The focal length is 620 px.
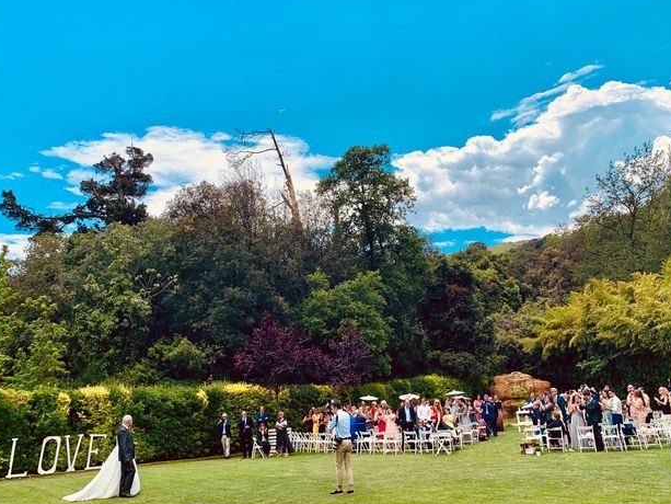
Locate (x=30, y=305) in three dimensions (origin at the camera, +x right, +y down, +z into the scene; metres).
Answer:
(-12.19, 2.12, 24.80)

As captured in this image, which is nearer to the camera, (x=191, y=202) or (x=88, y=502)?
(x=88, y=502)

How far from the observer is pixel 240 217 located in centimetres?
3435

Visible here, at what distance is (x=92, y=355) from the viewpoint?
2902 cm

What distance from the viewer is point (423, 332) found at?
1417 inches

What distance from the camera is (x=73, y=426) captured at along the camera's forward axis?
19.2m

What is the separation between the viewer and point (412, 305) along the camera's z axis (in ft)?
118

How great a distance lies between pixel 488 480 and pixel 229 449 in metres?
13.0

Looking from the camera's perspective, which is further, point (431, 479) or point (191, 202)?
point (191, 202)

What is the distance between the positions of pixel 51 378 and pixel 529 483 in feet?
75.6

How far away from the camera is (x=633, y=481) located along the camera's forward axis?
10151 mm

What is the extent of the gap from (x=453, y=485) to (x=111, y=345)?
22.5m

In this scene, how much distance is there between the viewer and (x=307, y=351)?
81.8 ft

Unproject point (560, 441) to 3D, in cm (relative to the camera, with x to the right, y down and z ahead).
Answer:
(614, 514, 1691)

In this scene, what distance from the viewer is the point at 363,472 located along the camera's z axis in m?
14.1

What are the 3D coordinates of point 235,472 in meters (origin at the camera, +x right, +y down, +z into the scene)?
(-2.50, 5.53, 15.57)

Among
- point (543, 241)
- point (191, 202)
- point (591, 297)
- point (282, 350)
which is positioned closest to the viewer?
point (282, 350)

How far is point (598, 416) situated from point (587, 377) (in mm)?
16757

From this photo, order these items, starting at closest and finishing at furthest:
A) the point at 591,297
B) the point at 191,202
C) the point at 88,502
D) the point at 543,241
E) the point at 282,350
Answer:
1. the point at 88,502
2. the point at 282,350
3. the point at 591,297
4. the point at 191,202
5. the point at 543,241

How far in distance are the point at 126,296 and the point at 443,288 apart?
59.5ft

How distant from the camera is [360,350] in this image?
26.6 m

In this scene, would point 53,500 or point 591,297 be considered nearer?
point 53,500

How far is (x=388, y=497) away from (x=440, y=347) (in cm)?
2713
